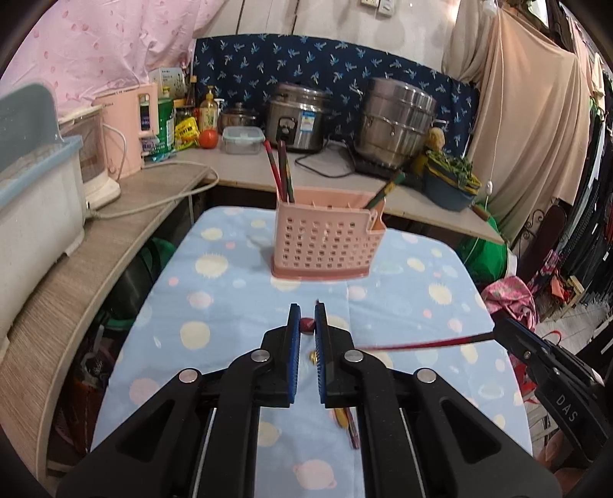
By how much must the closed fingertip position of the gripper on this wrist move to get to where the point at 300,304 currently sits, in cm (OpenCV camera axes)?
(-1.0, 5.6, 24.1)

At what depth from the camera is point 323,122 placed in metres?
0.82

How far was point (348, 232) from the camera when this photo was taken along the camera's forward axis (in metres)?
0.37

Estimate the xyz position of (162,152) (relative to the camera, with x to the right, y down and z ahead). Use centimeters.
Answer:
(-47.8, -31.6, 62.5)

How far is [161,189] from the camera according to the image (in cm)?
45.6

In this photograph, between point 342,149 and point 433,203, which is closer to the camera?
point 433,203

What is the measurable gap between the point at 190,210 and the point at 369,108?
2.247 ft

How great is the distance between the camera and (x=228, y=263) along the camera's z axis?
418 millimetres

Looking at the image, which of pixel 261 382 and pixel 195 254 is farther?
pixel 195 254

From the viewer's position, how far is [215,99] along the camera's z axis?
88.6 cm

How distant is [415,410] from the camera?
0.06m

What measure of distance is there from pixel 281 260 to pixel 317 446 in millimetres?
289

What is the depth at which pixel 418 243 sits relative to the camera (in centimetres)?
57.9

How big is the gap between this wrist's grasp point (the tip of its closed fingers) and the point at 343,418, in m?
0.21

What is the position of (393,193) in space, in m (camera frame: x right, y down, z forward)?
(0.288, -0.184, 0.739)

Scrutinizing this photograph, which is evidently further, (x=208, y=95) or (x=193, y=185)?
(x=208, y=95)

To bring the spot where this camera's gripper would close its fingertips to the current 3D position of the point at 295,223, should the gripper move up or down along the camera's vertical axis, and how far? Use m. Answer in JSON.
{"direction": "up", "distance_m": 0.071}

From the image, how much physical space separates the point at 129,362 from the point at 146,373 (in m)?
0.03

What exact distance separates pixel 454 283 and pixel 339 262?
0.30 meters

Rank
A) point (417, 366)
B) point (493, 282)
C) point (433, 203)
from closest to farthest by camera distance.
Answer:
point (417, 366)
point (433, 203)
point (493, 282)

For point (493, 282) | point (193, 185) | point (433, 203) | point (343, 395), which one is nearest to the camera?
point (343, 395)

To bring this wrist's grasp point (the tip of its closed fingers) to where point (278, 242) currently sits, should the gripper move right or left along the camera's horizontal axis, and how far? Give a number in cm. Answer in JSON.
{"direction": "left", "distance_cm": 4.5}

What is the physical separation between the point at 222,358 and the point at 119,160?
22.05 inches

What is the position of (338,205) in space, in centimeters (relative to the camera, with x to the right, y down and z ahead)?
(5.5, -7.5, 40.5)

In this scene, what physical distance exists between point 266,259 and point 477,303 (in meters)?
0.48

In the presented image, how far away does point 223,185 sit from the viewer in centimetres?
65.1

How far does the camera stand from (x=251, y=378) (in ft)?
0.22
